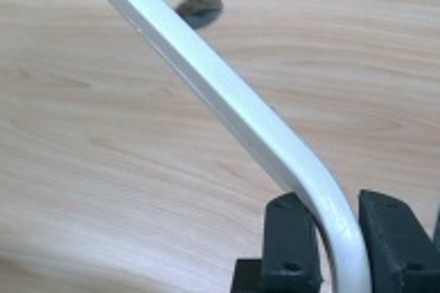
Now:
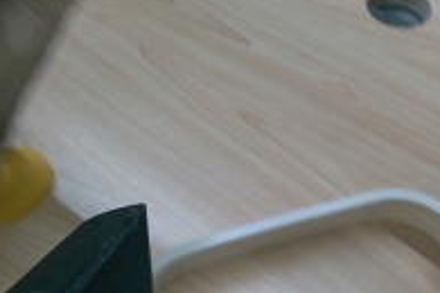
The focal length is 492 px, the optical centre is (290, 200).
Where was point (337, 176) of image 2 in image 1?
[167, 159]
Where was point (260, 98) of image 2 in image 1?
[103, 123]
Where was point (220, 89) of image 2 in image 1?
[73, 128]
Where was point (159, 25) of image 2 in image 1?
[21, 98]
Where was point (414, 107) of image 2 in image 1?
hidden
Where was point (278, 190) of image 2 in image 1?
[126, 184]
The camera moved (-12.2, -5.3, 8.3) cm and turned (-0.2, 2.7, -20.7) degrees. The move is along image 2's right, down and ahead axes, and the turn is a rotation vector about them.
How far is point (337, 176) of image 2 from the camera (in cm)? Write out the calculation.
In image 1: (167, 159)
Lens distortion: small
Corrected for the turn = (167, 159) rotated by (0.2, -2.7, 20.7) degrees = (166, 111)
Shift in x = 166 - 337 = -171 px
Pixels from centre = 166 - 290 = -124 px
Depth = (focal length * move right - pixels from centre * move ahead) / shift = (492 * (-12.2) - (-124) * 8.3) / (-171) = (-6002.4 - (-1029.2)) / (-171) = -4973.2 / (-171) = 29.1 cm
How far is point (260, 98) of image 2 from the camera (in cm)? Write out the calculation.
In image 1: (103, 123)
Lens distortion: small
Corrected for the turn = (103, 123) rotated by (0.2, -2.7, 20.7) degrees = (117, 53)
Shift in x = 117 - 260 = -143 px
Pixels from centre = 117 - 290 = -173 px
Depth = (focal length * move right - pixels from centre * move ahead) / shift = (492 * (-12.2) - (-173) * 8.3) / (-143) = (-6002.4 - (-1435.9)) / (-143) = -4566.5 / (-143) = 31.9 cm
